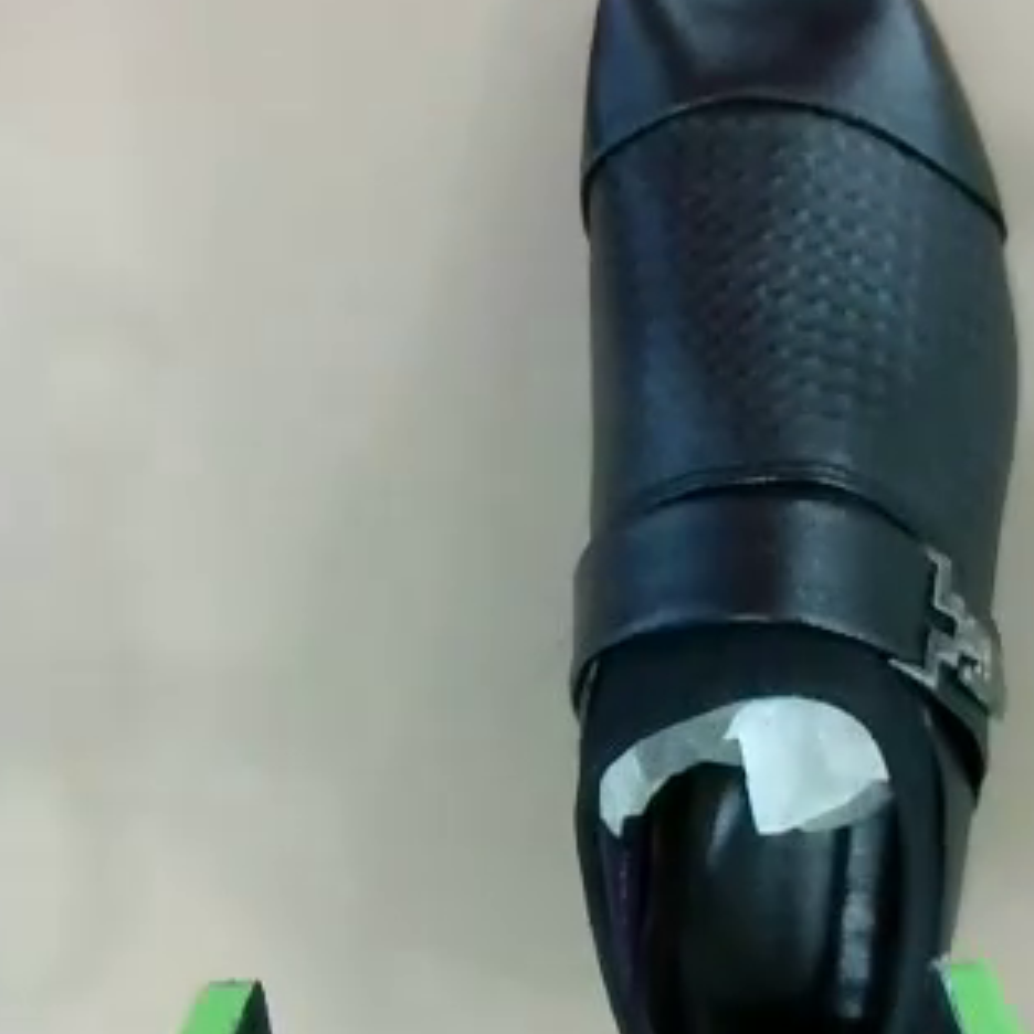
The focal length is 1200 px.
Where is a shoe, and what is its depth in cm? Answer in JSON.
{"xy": [790, 200], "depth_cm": 20.1}
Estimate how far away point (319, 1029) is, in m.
0.349
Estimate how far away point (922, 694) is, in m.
0.189
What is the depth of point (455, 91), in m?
0.259
